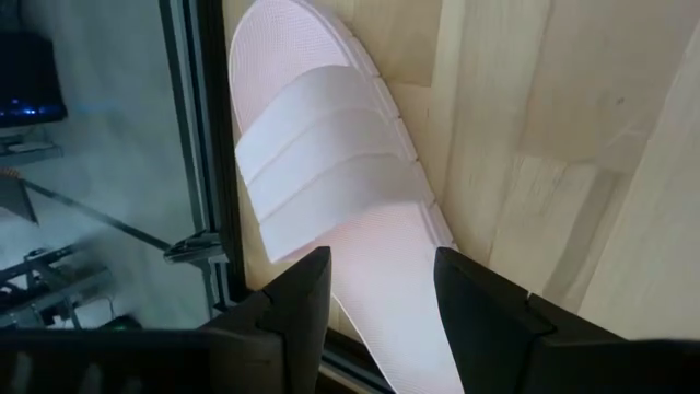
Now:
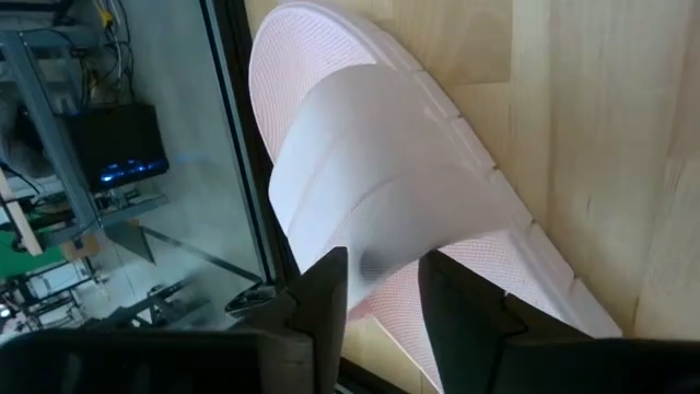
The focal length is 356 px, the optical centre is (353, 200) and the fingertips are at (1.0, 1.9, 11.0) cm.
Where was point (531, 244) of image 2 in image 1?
[431, 217]
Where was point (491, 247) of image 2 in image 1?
[405, 213]
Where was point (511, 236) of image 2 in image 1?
[420, 210]
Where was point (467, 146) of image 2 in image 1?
[402, 142]
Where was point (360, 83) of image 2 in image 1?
[334, 82]
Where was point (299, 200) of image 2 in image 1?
[266, 163]
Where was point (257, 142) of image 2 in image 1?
[219, 105]
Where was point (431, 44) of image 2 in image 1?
[380, 45]
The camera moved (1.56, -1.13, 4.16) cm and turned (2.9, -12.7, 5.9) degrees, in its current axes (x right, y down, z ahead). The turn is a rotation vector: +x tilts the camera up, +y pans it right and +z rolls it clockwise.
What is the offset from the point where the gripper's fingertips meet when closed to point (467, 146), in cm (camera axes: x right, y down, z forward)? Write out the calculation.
In image 1: (402, 142)
Lens distortion: too large to triangulate
Depth ≈ 13.7 cm
Right of the camera = (x − centre x) × depth ÷ focal length = (467 − 353) × 13.7 ÷ 356 = 4.4 cm
Down from the camera = (y − centre y) × depth ÷ focal length = (146 − 200) × 13.7 ÷ 356 = -2.1 cm
Offset = (right, down, depth) − fingertips = (4.4, -2.1, 13.7) − (1.0, 1.9, 11.0) = (3.4, -4.0, 2.7) cm
Would the fingertips close on that exact spot? no
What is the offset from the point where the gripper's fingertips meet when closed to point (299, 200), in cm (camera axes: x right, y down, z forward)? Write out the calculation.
In image 1: (266, 163)
Lens distortion: small
With the camera's turn undone = (266, 163) rotated by (-2.9, 12.7, -5.9) degrees = (344, 187)
Disparity in x = 344 − 299 = 45 px
Pixels from centre = 344 − 353 = -9 px
Depth = (focal length × move right − pixels from centre × move ahead) ÷ disparity = (356 × 1.56 − (-9) × 4.16) ÷ 45 = (555.36 − (-37.44)) ÷ 45 = 592.8 ÷ 45 = 13.2 cm
Right of the camera = (x − centre x) × depth ÷ focal length = (299 − 353) × 13.2 ÷ 356 = -2.0 cm
Down from the camera = (y − centre y) × depth ÷ focal length = (200 − 200) × 13.2 ÷ 356 = 0.0 cm
Offset = (right, down, depth) − fingertips = (-2.0, 0.0, 13.2) − (1.0, 1.9, 11.0) = (-3.0, -1.9, 2.2) cm
Would the fingertips close on that exact spot? no
